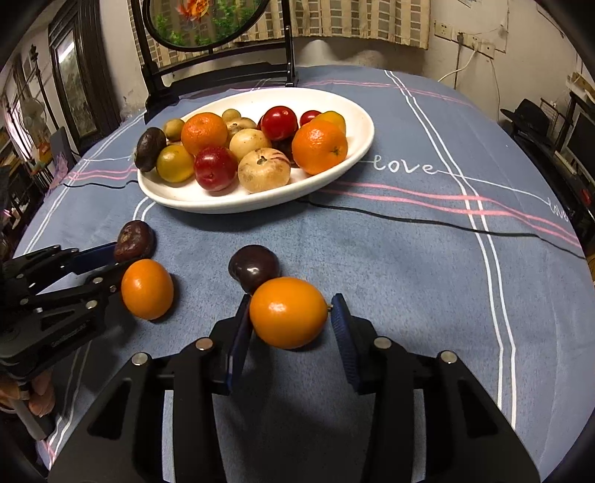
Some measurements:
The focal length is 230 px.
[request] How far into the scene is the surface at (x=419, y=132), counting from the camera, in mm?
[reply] 232 millimetres
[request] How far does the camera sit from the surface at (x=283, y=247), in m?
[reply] 0.155 metres
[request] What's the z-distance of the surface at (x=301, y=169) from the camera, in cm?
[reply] 19.7 centimetres
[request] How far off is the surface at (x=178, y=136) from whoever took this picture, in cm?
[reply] 20.1 centimetres
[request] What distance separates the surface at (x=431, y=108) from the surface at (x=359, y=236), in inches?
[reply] 12.3 inches
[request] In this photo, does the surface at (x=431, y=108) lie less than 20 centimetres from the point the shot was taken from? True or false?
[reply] false
